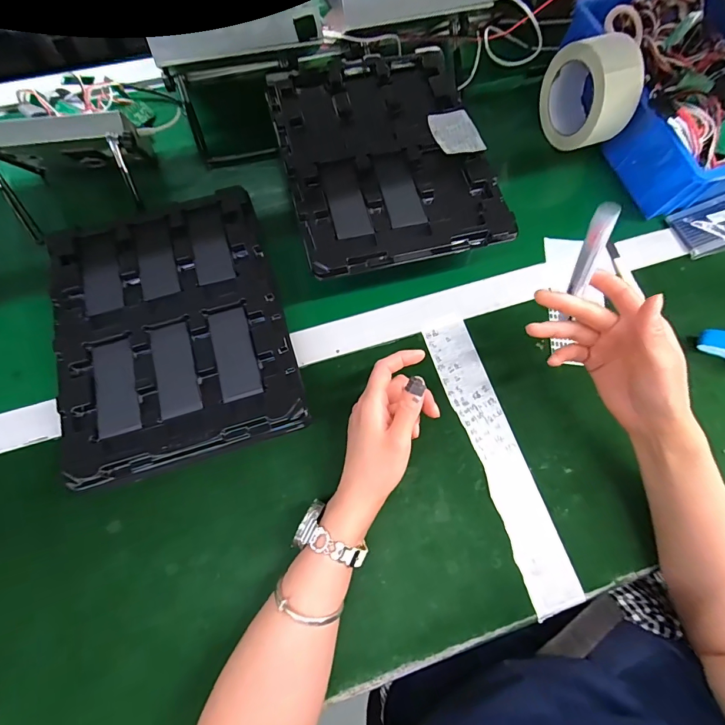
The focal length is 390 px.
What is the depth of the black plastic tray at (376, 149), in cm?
43.3
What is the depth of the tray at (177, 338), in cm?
40.7
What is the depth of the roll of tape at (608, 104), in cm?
48.1
